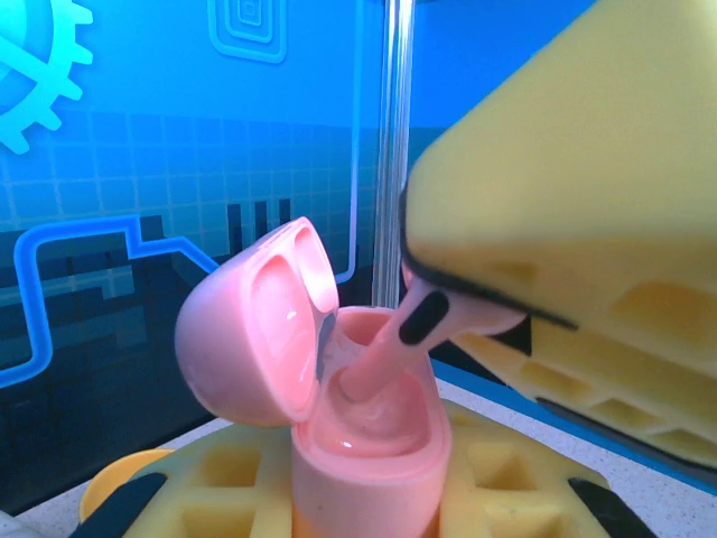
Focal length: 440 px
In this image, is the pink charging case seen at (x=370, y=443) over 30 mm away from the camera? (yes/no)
yes
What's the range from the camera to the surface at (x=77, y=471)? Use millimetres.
The distance between the lens and the surface at (x=77, y=471) is 490 mm.
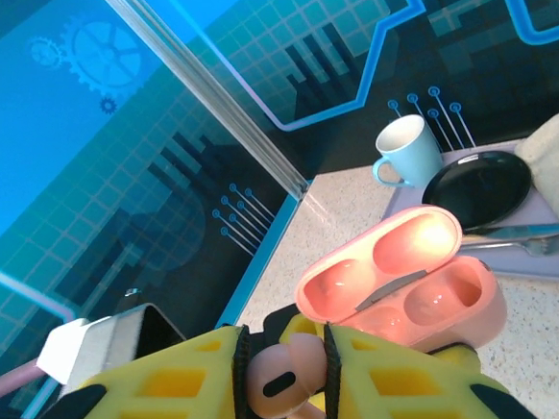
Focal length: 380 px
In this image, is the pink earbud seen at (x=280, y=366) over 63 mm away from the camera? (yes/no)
yes
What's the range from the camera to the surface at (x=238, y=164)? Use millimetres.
The distance between the lens and the surface at (x=238, y=164) is 863 mm.
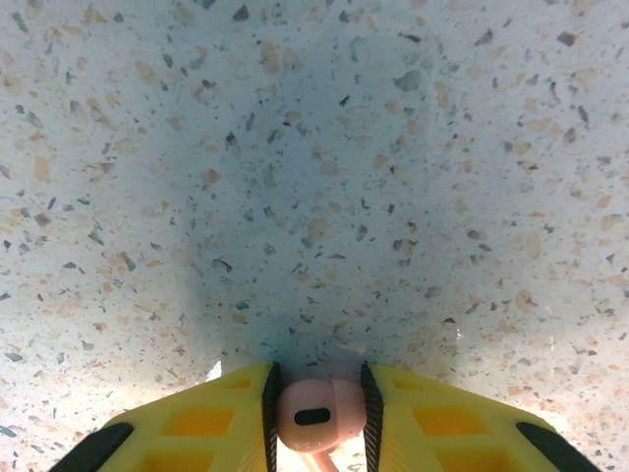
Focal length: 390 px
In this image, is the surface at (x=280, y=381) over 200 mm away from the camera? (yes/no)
no
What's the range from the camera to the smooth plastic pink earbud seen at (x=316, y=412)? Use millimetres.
The distance between the lens and the smooth plastic pink earbud seen at (x=316, y=412) is 81 mm.
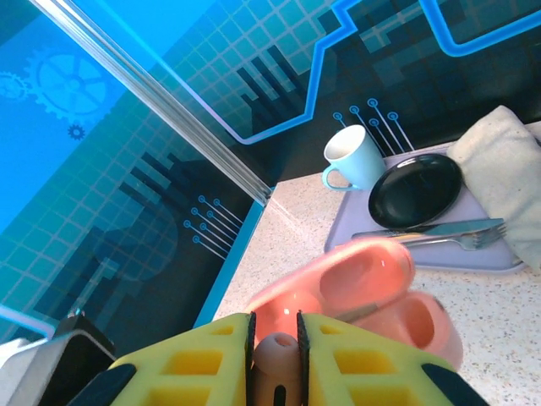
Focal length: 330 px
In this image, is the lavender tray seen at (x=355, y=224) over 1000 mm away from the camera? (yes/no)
no
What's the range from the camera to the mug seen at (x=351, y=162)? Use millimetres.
The distance between the lens and the mug seen at (x=351, y=162) is 564 mm.
